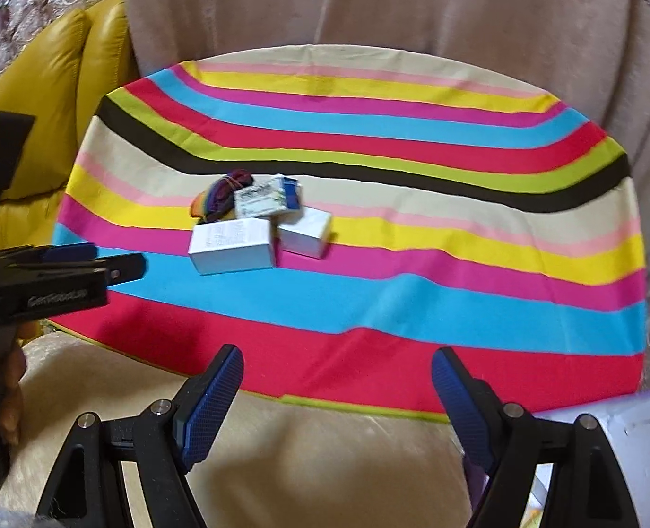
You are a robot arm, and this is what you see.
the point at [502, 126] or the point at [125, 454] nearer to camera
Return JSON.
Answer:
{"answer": "point at [125, 454]"}
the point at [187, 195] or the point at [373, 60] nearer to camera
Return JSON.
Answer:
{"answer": "point at [187, 195]"}
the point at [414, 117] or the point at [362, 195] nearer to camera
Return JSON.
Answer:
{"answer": "point at [362, 195]"}
